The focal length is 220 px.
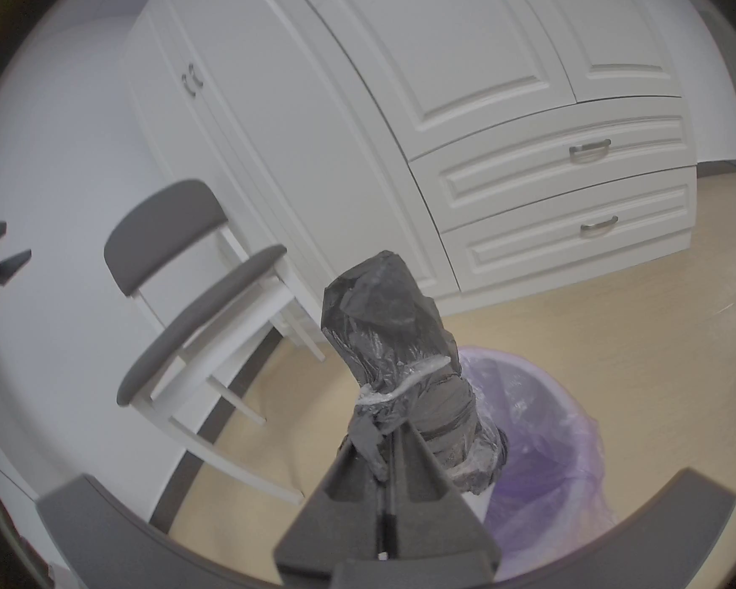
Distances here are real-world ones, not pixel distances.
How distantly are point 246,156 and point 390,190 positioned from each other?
427mm

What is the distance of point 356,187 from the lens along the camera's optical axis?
505mm

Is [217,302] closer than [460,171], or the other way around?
[217,302]

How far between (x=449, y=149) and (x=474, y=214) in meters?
0.158

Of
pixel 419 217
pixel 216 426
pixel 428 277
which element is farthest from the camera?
pixel 216 426

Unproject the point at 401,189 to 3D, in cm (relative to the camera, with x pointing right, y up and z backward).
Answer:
(7.6, 24.3, -47.7)

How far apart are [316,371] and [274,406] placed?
21.6 cm

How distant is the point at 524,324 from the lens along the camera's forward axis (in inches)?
18.61

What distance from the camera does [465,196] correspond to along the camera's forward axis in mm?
441

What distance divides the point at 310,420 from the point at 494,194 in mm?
780

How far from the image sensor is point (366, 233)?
1.871ft

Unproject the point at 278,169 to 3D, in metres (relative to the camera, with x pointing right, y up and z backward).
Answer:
(-0.243, 0.337, -0.525)

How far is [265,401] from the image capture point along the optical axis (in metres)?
0.796

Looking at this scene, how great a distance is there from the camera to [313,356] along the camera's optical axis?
0.899 metres

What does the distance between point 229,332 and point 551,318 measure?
685 millimetres

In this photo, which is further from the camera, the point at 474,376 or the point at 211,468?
the point at 211,468

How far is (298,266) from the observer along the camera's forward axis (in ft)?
2.333

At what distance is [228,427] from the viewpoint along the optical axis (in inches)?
30.70

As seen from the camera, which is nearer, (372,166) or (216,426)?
(372,166)

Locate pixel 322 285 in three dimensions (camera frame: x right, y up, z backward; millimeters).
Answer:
(-155, 31, -733)

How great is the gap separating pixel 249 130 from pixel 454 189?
1.821ft

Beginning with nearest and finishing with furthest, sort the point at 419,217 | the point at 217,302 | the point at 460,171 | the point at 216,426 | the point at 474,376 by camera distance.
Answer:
the point at 474,376, the point at 217,302, the point at 460,171, the point at 419,217, the point at 216,426

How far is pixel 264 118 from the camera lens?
0.447 meters
